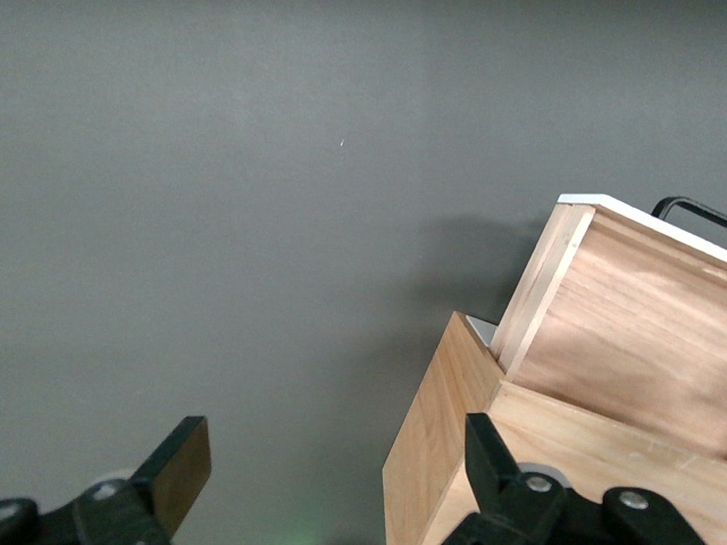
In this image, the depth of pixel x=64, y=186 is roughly 54.1 centimeters.
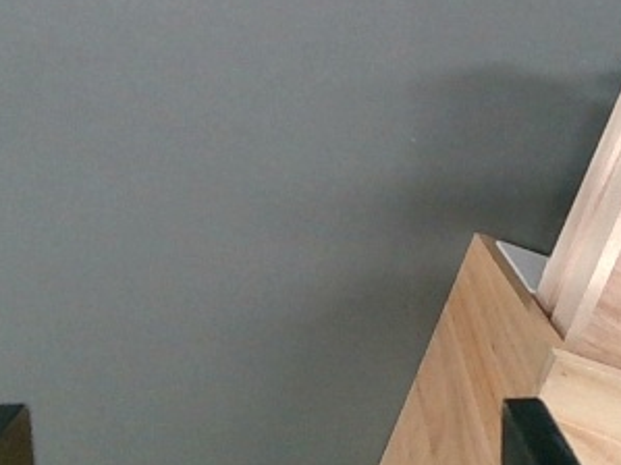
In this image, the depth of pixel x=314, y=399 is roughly 64.6 centimeters.
